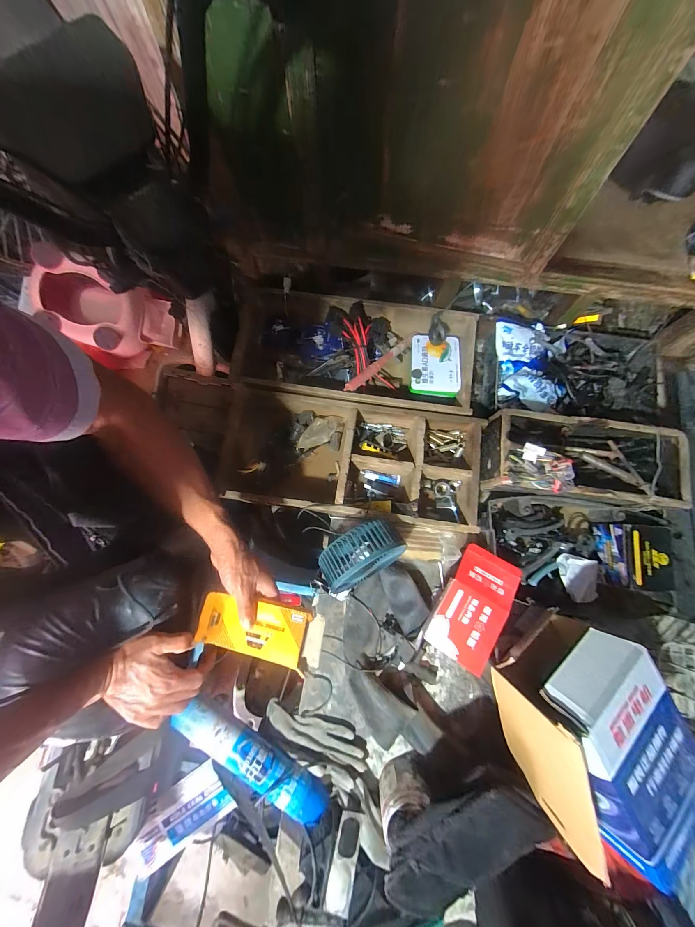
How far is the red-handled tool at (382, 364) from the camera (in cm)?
69.3
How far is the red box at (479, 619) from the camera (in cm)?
56.5
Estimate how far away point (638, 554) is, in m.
0.603
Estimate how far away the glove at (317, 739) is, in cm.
60.8
